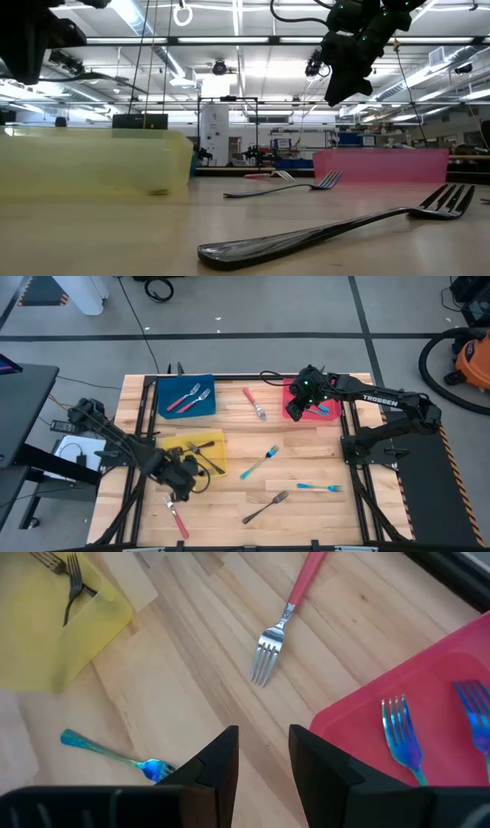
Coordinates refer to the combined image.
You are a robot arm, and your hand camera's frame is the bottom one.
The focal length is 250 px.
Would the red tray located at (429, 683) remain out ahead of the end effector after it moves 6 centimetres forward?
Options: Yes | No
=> Yes
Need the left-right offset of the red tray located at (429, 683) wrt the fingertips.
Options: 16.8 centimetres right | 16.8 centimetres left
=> 16.8 centimetres right
